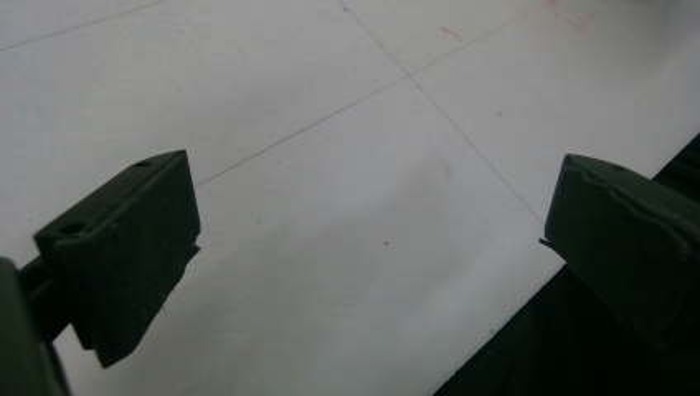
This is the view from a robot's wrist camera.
Which is the more faraway one, the spot at (558,27) or the spot at (468,319)?
A: the spot at (558,27) B: the spot at (468,319)
A
Where along the depth axis is the spot at (207,155), counting from the camera?
A: 136 millimetres B: 266 millimetres
A
Please report the distance between the lens and the spot at (489,357).
A: 67 millimetres B: 124 millimetres C: 37 millimetres
B
Say how far the spot at (558,27) is from the spot at (489,357).
A: 189 millimetres B: 65 millimetres C: 111 millimetres D: 38 millimetres
A
Estimate the distance between the camera and the spot at (236,177).
A: 81 millimetres B: 134 millimetres
B
The spot at (362,200) is how far from the camera?
A: 140 millimetres B: 206 millimetres
A
How distant is the spot at (207,155) from the spot at (362,200)?
A: 33 millimetres B: 61 millimetres C: 9 millimetres D: 17 millimetres
B
